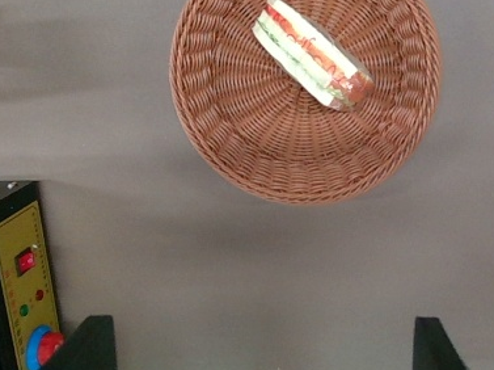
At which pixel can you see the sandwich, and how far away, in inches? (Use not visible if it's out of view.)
column 313, row 51, 19.5 inches
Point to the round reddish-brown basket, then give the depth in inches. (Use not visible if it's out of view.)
column 262, row 147, 24.2 inches
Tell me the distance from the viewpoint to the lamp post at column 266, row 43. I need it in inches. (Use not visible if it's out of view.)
not visible
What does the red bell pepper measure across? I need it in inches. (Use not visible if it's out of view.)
not visible
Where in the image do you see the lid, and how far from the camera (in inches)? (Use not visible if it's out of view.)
not visible
